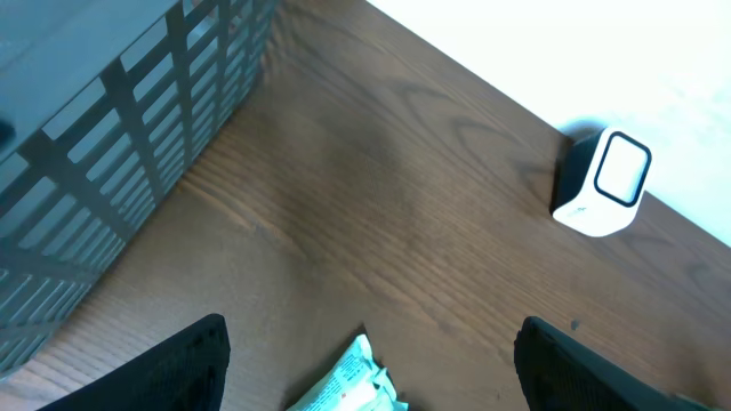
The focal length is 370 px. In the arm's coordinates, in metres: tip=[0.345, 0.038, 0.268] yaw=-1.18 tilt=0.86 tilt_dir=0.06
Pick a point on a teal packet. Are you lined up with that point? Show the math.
Teal packet: at (356, 388)
Spot straight below the gripper: (259, 335)
Offset right in the picture ≈ 0.086 m
Offset up in the picture ≈ -0.045 m
Picture right, in the arm's axes = (cos(yaw), sin(yaw)) = (cos(-1.18), sin(-1.18)) = (0.381, -0.925)
Picture up, in the arm's axes = (-sin(yaw), cos(yaw)) = (0.925, 0.381)
Move = offset right × picture right + offset up × picture up = 0.086 × (0.381, -0.925) + (-0.045) × (0.925, 0.381) = (-0.009, -0.097) m
Goal = tip + move = (0.345, 0.038) + (-0.009, -0.097) = (0.336, -0.059) m
Distance to move = √((-0.009)² + (-0.097)²) = 0.097 m
Lined up (within 0.02 m)? 0.097 ≥ 0.02, so no
